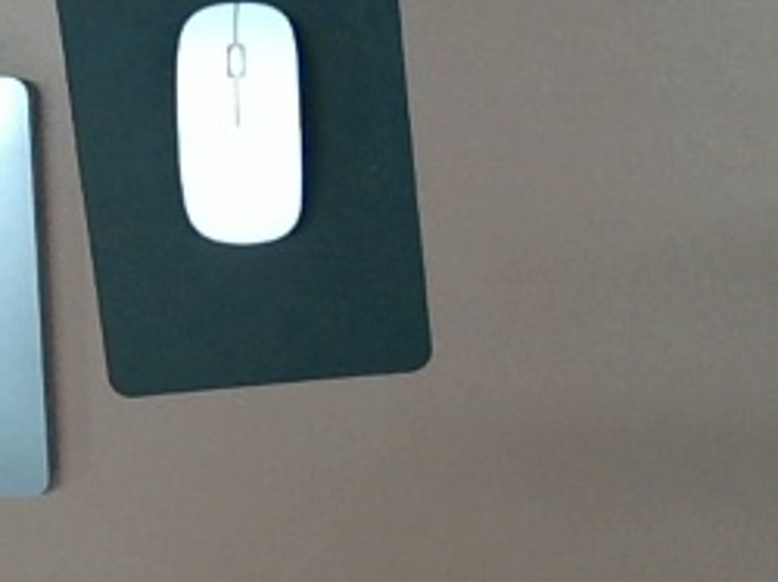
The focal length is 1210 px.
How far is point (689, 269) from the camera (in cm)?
59.0
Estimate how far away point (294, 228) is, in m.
0.598
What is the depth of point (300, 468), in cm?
62.1
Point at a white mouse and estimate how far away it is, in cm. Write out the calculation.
Pixel: (238, 48)
Edges: (238, 1), (238, 244)
Apparent size = 244 - 1 = 243 px
Actual size ≈ 11.4 cm
Distance from the camera = focal length × actual size / apparent size = 1210 × 11.4 / 243 = 56.8 cm
